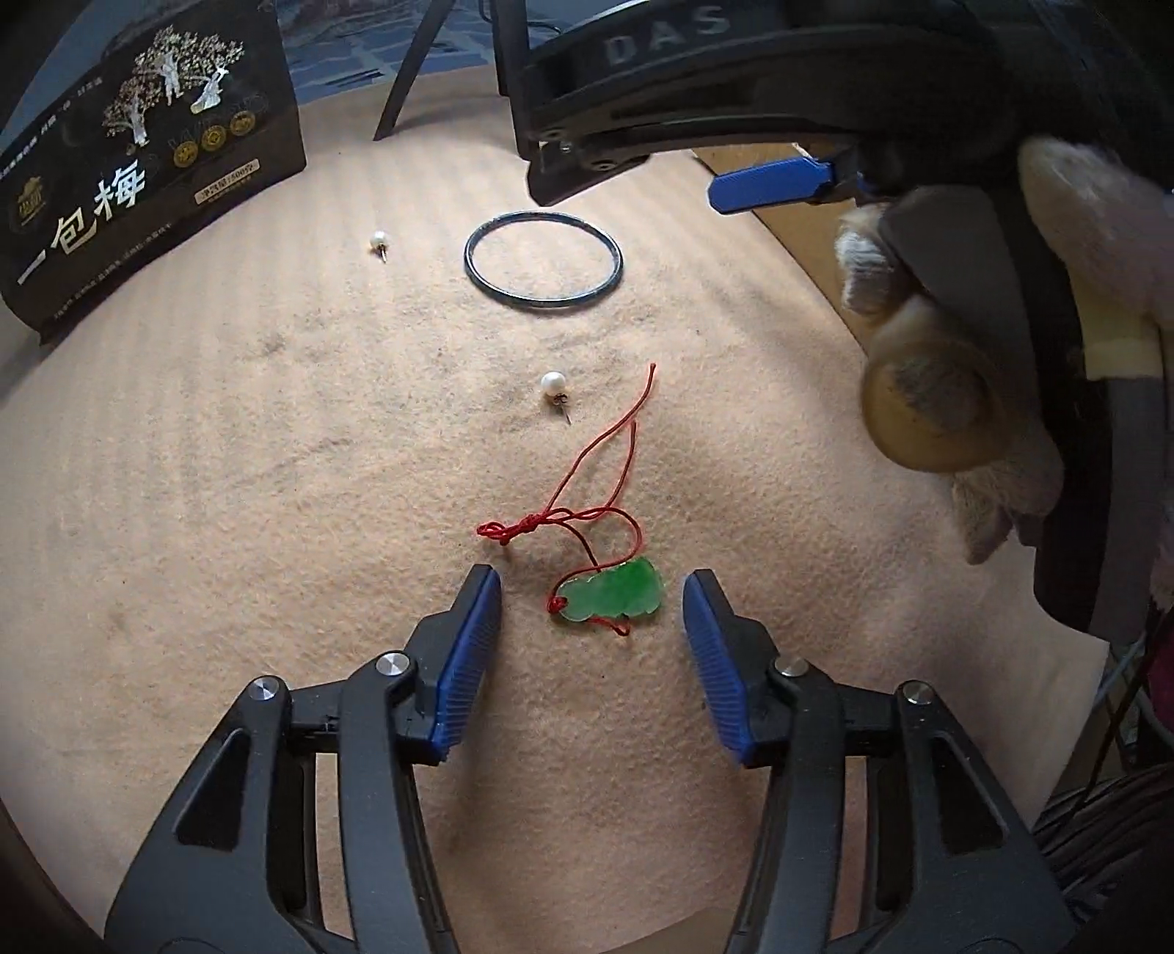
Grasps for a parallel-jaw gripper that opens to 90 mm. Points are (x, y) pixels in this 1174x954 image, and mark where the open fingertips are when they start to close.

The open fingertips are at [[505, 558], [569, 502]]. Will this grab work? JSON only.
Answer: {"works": false, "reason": "slips"}

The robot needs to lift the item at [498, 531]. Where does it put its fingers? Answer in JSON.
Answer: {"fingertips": [[525, 485], [544, 583]]}

